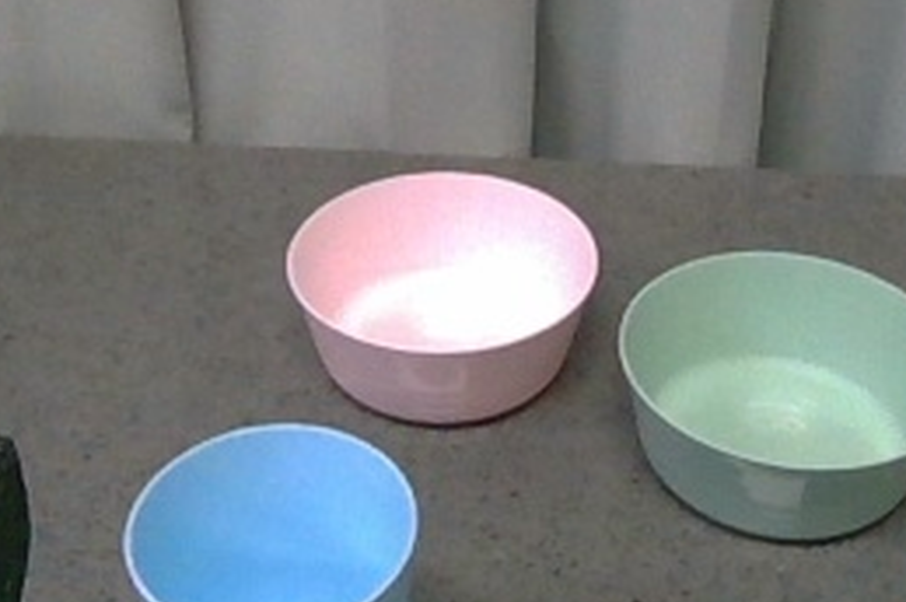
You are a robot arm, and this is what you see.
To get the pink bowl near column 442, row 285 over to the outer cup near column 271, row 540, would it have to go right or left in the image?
left
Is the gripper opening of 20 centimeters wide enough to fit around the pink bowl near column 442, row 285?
yes
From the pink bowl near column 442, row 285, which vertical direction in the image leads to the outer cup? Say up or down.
down
